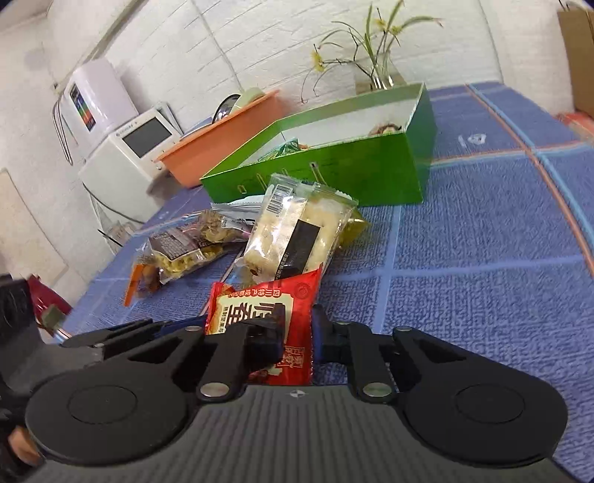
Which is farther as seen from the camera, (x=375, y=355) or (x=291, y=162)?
(x=291, y=162)

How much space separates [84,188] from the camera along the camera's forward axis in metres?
0.919

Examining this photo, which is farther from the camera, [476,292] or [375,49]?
[375,49]

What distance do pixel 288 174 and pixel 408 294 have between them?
0.561 ft

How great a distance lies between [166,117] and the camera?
2.640 feet

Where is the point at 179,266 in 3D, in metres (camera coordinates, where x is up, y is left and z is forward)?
(-0.028, 0.128, 0.277)

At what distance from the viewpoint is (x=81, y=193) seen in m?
0.903

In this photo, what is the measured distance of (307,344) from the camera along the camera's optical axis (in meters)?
0.127

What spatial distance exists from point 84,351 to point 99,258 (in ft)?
3.620

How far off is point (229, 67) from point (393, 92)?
52.4 centimetres

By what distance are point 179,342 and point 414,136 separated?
0.743ft

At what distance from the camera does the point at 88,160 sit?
0.752 metres

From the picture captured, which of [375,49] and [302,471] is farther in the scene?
[375,49]

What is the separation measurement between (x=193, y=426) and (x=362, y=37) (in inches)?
27.34

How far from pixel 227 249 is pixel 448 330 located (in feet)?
0.798

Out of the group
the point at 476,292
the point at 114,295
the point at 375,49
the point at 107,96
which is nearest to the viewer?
the point at 476,292

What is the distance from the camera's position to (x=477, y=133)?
0.933 ft

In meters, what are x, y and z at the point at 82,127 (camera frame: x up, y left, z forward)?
(0.391, 0.754, 0.680)

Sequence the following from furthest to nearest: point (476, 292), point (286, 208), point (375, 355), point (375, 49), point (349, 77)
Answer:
point (349, 77), point (375, 49), point (286, 208), point (476, 292), point (375, 355)

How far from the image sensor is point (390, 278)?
0.183 metres

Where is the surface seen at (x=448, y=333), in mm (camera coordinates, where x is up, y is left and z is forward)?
(-52, -83, 132)

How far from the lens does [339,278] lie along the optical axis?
0.205m

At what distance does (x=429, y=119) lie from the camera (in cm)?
29.0
